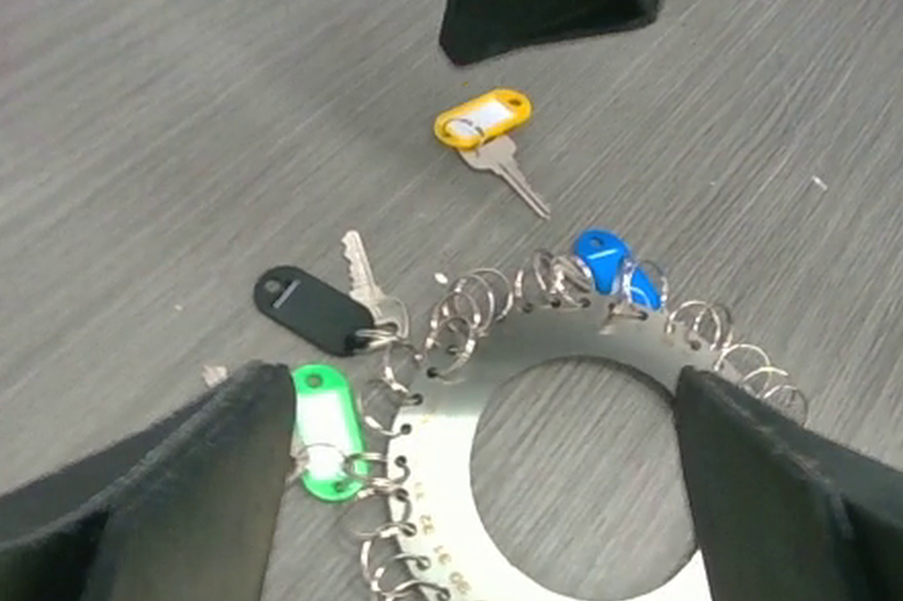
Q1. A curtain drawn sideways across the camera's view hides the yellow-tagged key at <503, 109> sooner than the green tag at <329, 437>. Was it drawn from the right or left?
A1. Right.

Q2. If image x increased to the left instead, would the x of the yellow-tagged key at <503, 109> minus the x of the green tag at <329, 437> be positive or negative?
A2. Negative.

